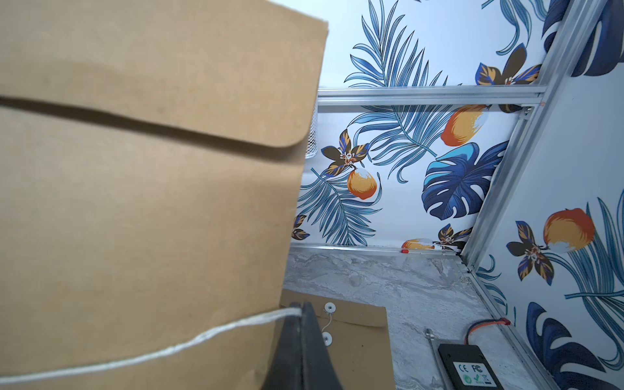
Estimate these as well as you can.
Which sits closer to the camera, the point at [407, 368] or the point at [185, 266], in this frame?
Answer:
the point at [185, 266]
Looking at this photo, what's the depth of the point at [385, 150], in centimeters?
Answer:
52.7 cm
How far back from the lens is the point at [366, 252], in centimeters?
Answer:
63.5 cm
Give the depth of the point at [355, 373] relative to the camera. Give it in centimeters.
Answer:
38.6 cm
does the point at [403, 68] sit closer to the lens than the point at [153, 100] does
True or false?
Answer:
false
So how far is the point at [403, 68] from the point at [407, 368], in centimeters?
Answer:
52.8 cm
